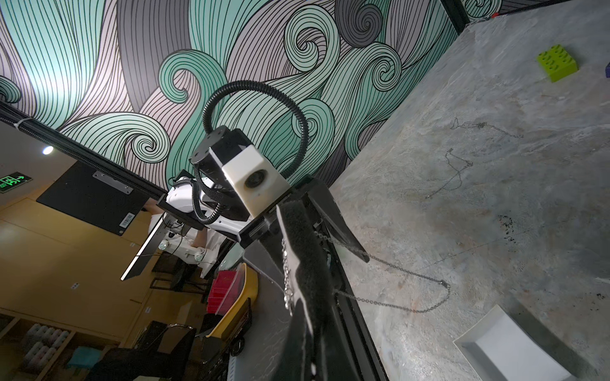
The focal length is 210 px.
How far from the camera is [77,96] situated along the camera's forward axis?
0.585 metres

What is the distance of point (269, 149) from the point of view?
73.6 centimetres

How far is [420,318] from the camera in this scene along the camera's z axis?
339 mm

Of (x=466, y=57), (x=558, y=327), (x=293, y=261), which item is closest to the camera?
(x=293, y=261)

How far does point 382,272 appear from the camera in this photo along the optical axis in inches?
16.96

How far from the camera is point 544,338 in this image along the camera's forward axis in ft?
0.786

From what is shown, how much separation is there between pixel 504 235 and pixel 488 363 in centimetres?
16.1

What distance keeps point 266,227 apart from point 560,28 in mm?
662

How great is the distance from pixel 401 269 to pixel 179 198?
447 millimetres

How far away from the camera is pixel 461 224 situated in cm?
36.8

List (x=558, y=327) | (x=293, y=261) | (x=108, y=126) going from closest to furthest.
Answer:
1. (x=293, y=261)
2. (x=558, y=327)
3. (x=108, y=126)

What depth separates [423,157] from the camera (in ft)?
1.672

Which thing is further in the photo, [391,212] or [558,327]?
[391,212]

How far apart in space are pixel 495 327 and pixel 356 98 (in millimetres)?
658

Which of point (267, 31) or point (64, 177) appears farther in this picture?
point (64, 177)

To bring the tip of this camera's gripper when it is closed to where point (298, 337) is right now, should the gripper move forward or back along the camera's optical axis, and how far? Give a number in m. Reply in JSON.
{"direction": "back", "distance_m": 0.026}

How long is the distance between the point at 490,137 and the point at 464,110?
109 mm

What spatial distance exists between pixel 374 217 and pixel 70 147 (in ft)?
2.876

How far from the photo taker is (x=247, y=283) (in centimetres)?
70.7

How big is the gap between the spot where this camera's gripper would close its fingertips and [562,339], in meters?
0.319

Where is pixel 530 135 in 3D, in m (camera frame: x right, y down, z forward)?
(0.370, -0.083, 0.360)

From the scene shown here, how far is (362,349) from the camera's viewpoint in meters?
0.378

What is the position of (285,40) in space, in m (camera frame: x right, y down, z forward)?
(-0.075, -0.408, 0.631)

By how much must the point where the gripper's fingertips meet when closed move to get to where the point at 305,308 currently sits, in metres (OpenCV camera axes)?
(-0.002, -0.011, -0.020)

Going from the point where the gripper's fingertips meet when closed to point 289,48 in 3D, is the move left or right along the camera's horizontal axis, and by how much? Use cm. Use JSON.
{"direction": "left", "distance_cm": 6.3}

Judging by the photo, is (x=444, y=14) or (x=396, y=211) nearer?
(x=396, y=211)

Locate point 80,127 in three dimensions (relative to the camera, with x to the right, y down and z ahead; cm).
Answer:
(-66.4, -16.3, 61.6)
